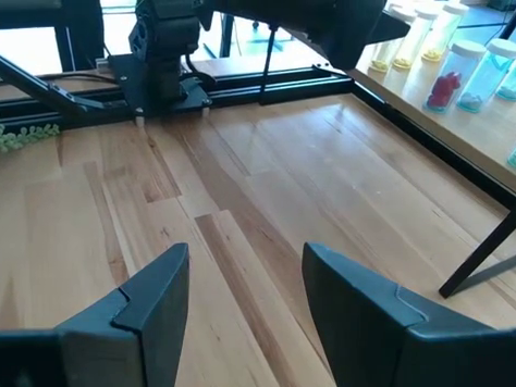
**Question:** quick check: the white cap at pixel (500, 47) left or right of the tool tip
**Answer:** right

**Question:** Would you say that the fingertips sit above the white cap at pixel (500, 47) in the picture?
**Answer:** no

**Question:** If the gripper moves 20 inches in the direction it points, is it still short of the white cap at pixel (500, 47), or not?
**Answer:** no

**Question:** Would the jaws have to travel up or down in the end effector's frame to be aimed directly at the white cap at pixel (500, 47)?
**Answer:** up

